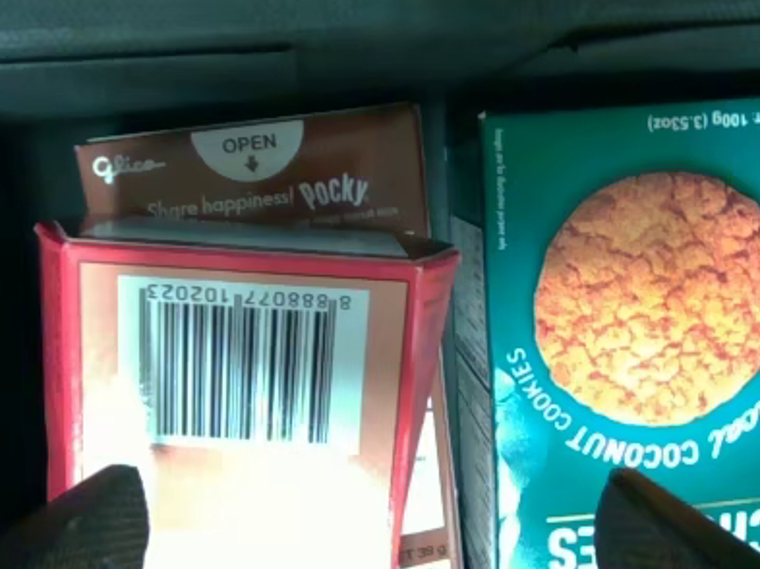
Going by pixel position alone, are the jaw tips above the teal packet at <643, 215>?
no
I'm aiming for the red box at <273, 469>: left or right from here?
left
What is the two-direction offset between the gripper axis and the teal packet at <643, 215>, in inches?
right 2.2 inches, up 1.1 inches
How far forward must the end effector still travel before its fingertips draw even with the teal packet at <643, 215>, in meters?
0.050 meters
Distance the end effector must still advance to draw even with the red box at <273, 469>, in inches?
0.3 inches
